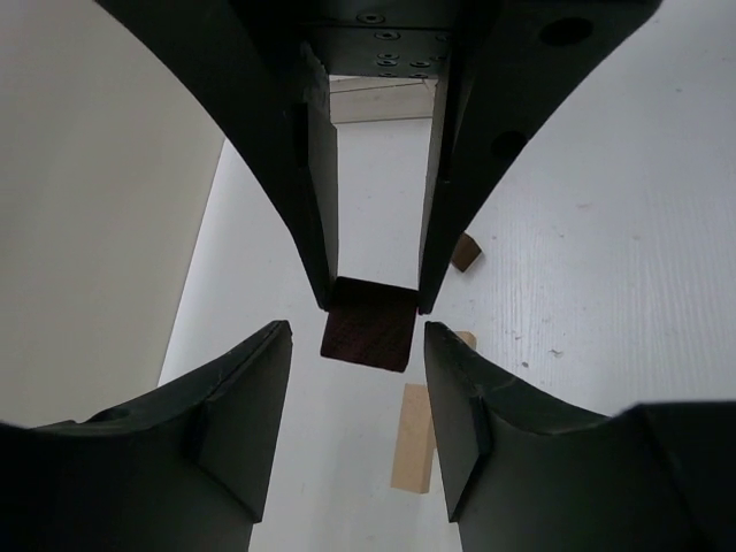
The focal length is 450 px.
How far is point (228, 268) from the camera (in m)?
0.628
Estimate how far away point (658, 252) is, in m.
0.368
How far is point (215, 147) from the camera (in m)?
0.728
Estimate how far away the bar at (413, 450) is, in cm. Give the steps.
True size ≈ 7.4 cm
Edges: (408, 492), (423, 386)
Size in the image = sqrt((423 - 408)^2 + (492 - 386)^2) = 107 px
Depth = focal length * true size / size in the image = 450 * 7.4 / 107 = 31.1 cm
